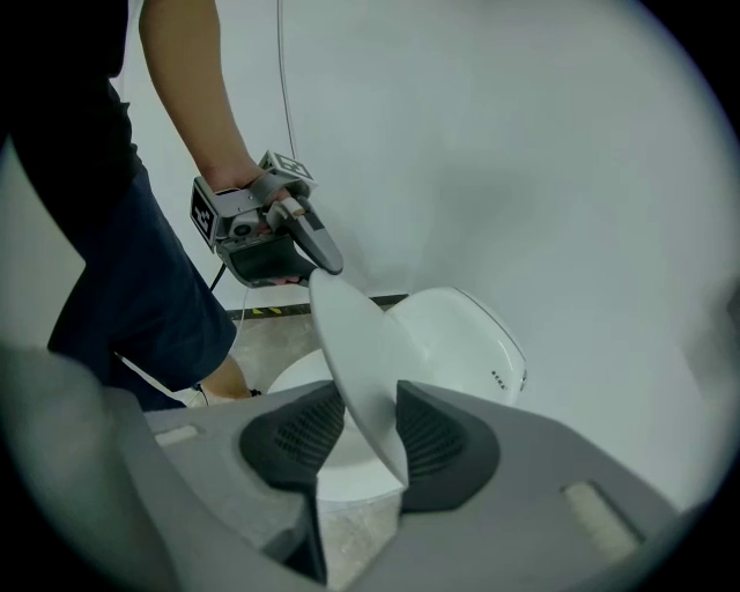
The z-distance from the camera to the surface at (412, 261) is 1028 millimeters.
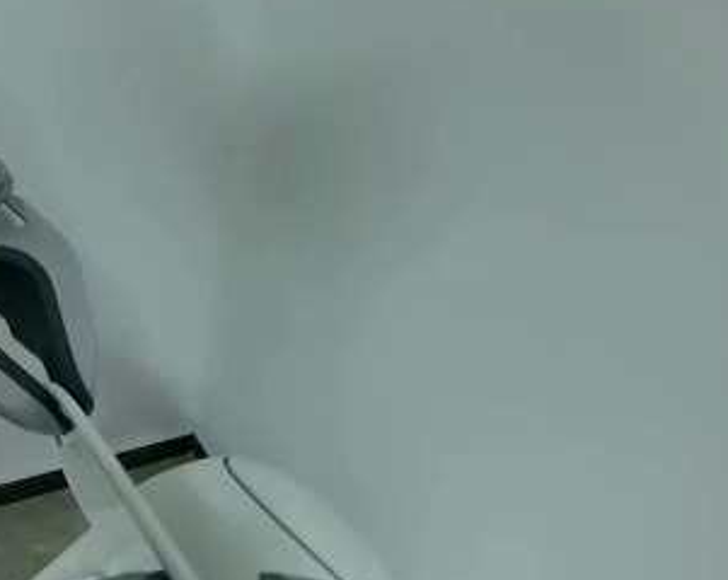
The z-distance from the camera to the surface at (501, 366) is 452 millimeters.
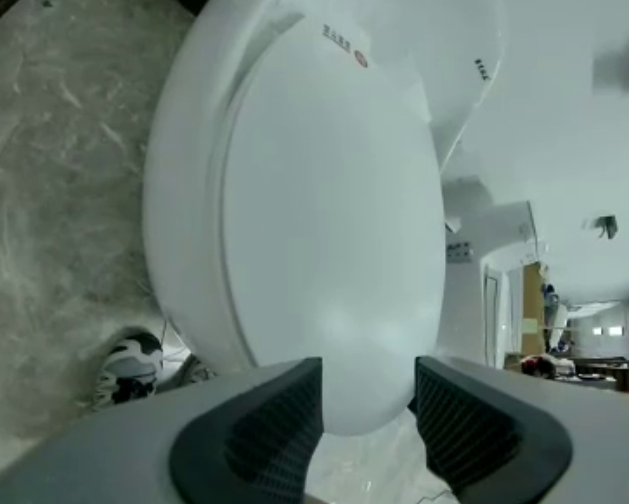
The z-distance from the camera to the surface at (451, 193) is 1143 millimeters.
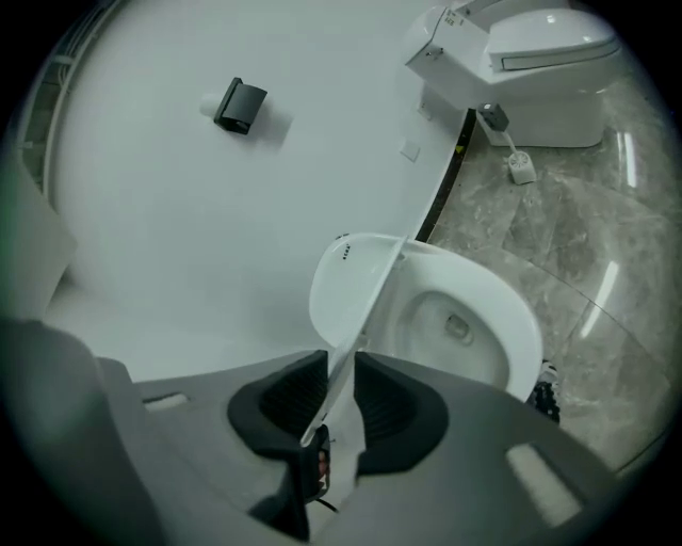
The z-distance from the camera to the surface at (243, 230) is 609 millimeters.
